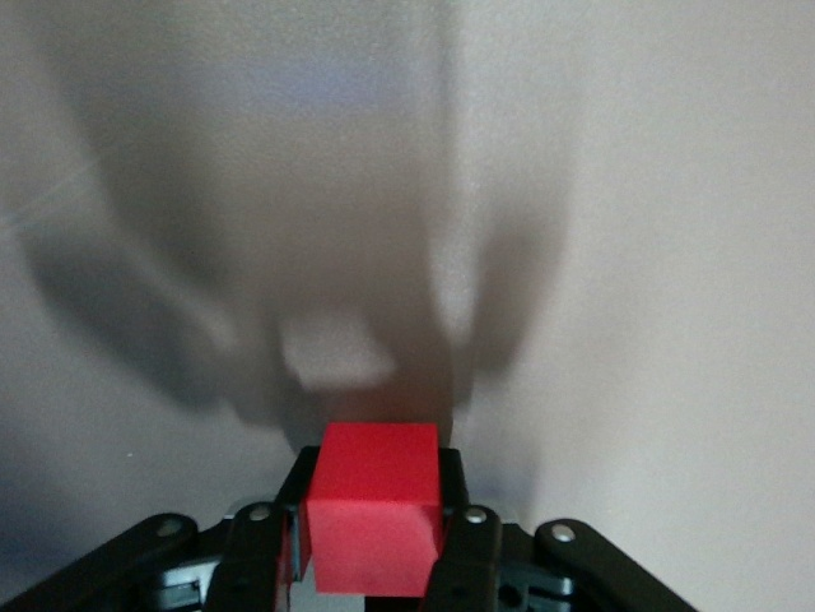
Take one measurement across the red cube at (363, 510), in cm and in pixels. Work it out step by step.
True size ≈ 3.4 cm
Opposite edges: (307, 510), (441, 510)
Size in the image = 441 - 307 = 134 px
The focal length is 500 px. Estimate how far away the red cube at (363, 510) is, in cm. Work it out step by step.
Depth = focal length · true size / size in the image = 500 · 3.4 / 134 = 12.7 cm
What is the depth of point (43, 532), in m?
0.178
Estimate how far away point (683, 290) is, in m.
0.147
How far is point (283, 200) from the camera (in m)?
0.129
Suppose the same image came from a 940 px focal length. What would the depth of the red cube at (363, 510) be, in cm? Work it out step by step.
Depth = focal length · true size / size in the image = 940 · 3.4 / 134 = 23.9 cm
